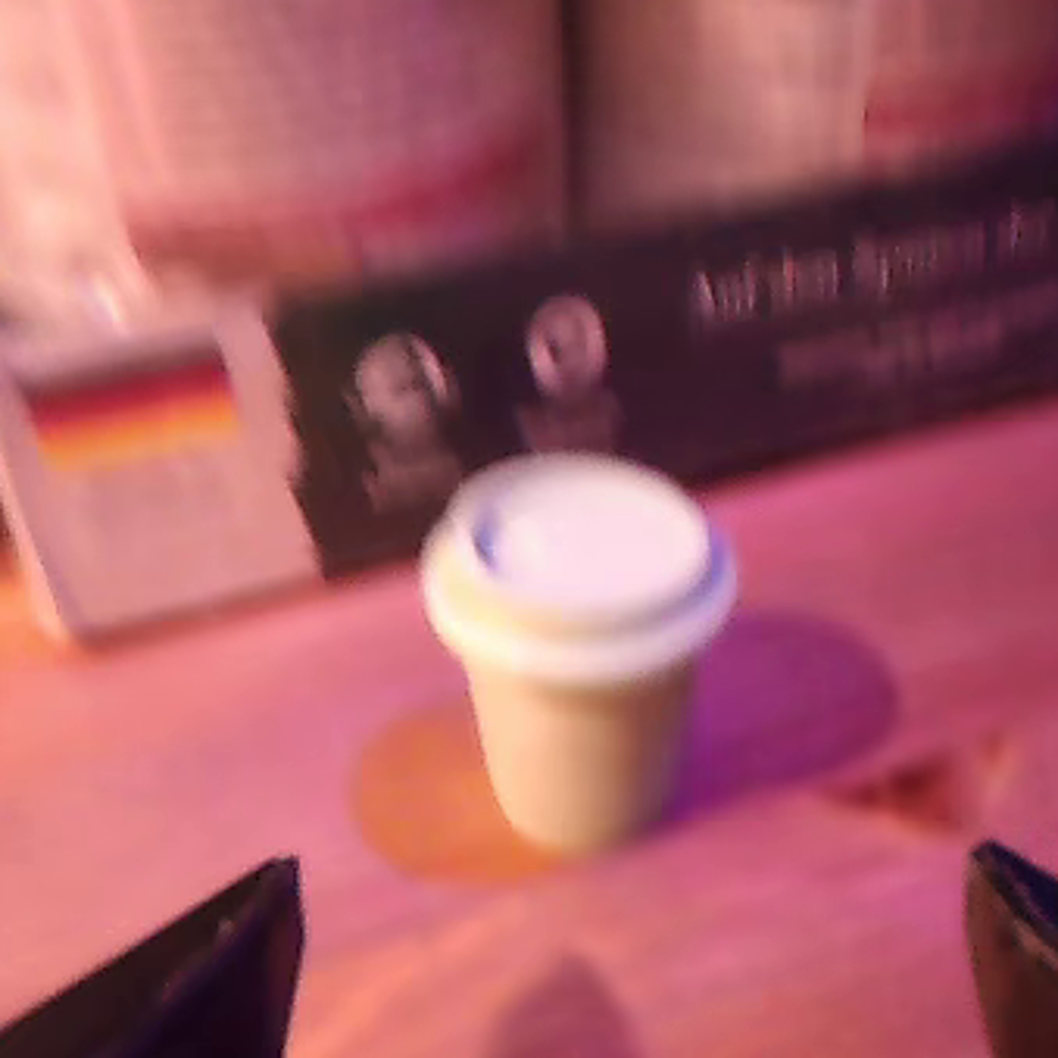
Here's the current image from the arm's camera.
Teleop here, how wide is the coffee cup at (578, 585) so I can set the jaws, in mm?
To grasp the coffee cup at (578, 585), the gripper must open about 33 mm.
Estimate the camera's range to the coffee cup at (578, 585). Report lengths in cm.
The camera is separated from the coffee cup at (578, 585) by 15.9 cm.
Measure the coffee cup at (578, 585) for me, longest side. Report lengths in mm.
The estimated length of the coffee cup at (578, 585) is 47 mm.
